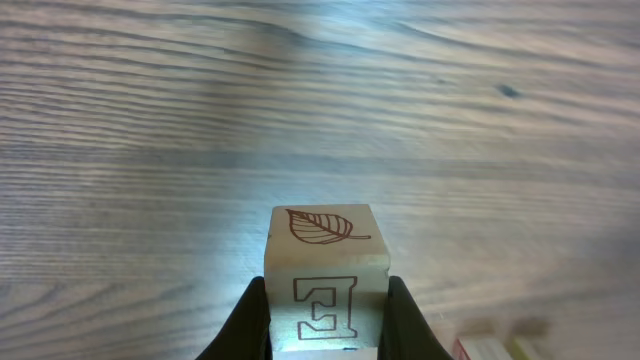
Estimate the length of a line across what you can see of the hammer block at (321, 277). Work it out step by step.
True size ~ 3.0 cm
Edge pixels: (265, 279), (387, 276)
Size in the image = sqrt((387 - 265)**2 + (279 - 276)**2) = 122 px
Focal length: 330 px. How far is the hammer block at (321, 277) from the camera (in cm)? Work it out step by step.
Distance from the camera = focal length * true size / size in the image = 330 * 3.0 / 122 = 8.1 cm
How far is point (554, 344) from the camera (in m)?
0.267
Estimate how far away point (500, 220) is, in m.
0.215
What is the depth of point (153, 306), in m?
0.217
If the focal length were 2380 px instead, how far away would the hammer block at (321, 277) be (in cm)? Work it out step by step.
Distance from the camera = focal length * true size / size in the image = 2380 * 3.0 / 122 = 58.5 cm
